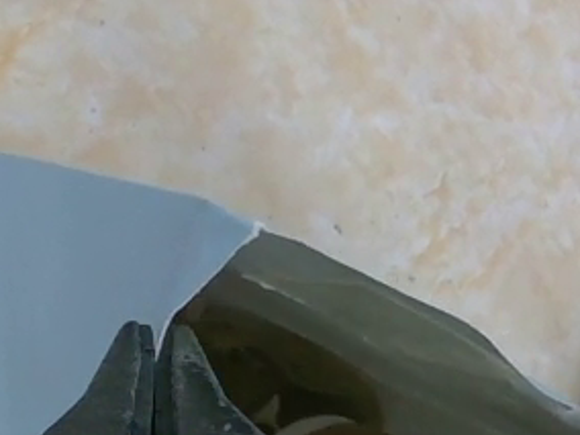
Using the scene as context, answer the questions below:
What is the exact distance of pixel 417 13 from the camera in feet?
2.024

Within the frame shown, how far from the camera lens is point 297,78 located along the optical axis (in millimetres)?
550

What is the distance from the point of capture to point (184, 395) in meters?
0.110

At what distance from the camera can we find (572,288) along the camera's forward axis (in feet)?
2.010

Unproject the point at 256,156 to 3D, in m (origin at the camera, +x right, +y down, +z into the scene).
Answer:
(-0.022, -0.035, 0.518)

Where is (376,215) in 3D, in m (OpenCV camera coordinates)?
(0.050, -0.001, 0.549)

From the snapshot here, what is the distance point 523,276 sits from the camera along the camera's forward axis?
59.4 centimetres

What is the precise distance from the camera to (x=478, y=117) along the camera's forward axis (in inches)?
24.28

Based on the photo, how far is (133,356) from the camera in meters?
0.126

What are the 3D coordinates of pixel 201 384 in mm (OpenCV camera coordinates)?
(-12, 22, 115)

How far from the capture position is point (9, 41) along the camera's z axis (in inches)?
18.15

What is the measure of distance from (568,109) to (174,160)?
31.4 cm

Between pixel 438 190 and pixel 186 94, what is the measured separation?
6.94 inches

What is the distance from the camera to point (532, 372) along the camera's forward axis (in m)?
0.574

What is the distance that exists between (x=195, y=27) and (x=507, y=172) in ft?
0.767
